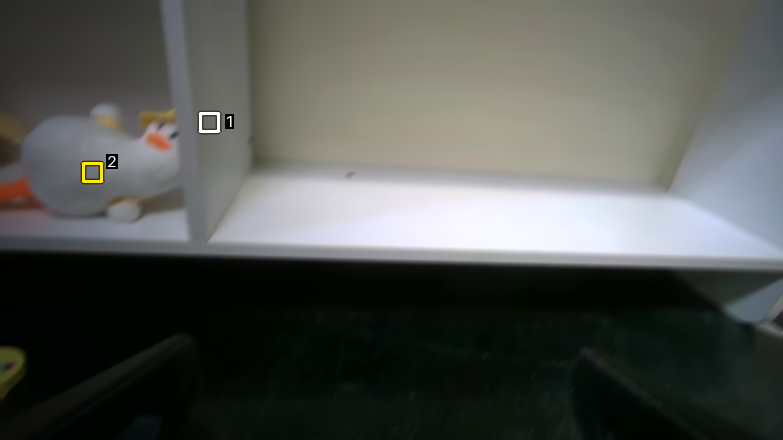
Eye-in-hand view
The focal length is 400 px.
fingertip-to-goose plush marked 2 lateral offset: left by 21.9 centimeters
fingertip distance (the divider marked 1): 27.3 centimeters
